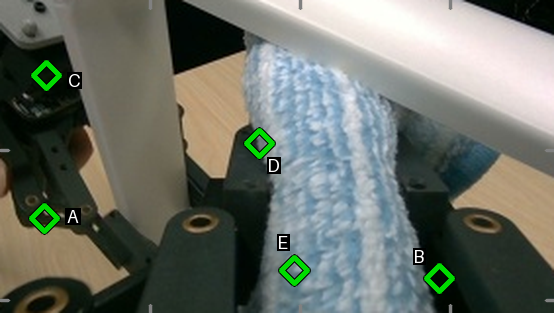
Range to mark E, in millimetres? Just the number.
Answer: 65
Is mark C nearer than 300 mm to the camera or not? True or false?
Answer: true
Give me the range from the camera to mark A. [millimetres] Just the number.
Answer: 192
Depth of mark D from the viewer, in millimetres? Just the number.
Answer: 87
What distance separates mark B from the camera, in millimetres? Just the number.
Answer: 76
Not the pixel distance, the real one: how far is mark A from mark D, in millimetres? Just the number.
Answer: 149
